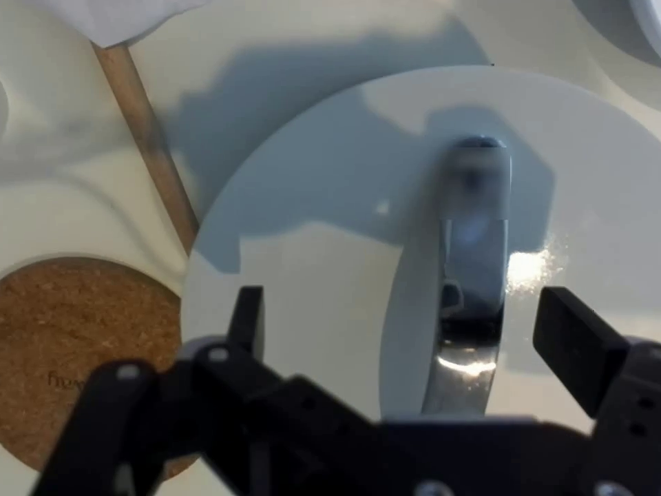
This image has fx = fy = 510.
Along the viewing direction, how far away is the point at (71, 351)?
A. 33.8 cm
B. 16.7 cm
A
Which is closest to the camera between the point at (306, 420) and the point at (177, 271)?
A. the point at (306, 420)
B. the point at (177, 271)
A
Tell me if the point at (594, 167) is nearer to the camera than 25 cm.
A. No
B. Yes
B
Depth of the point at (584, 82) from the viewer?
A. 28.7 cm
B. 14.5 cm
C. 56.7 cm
A
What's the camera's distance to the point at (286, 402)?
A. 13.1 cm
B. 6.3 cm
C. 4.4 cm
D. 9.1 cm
D
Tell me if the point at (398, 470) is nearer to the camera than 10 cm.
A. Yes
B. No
A
